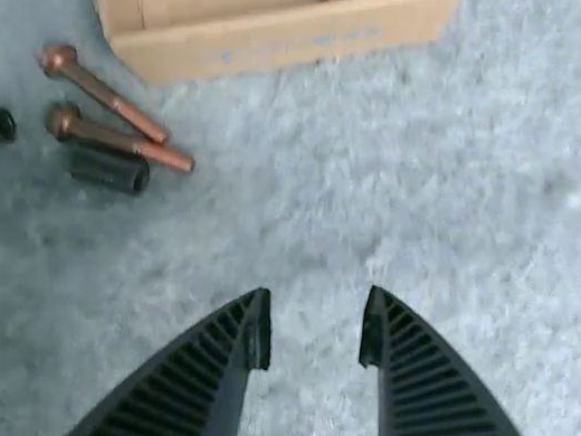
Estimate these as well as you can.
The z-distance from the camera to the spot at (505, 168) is 9.7 inches.
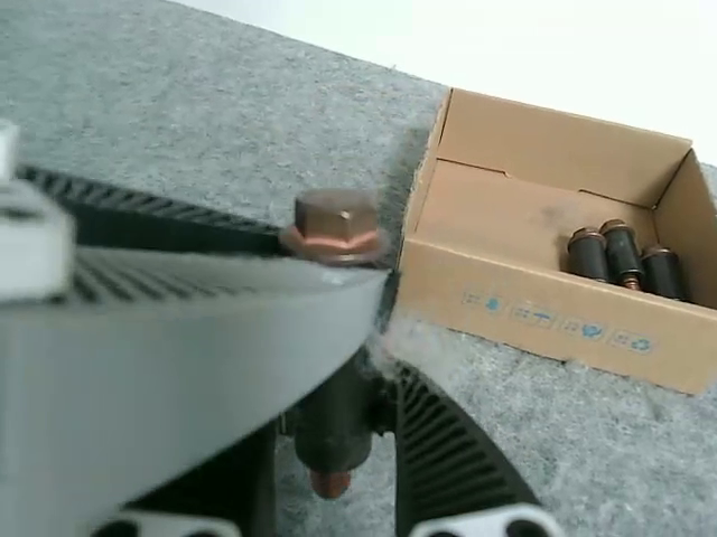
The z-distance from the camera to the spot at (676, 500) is 7.7 inches.
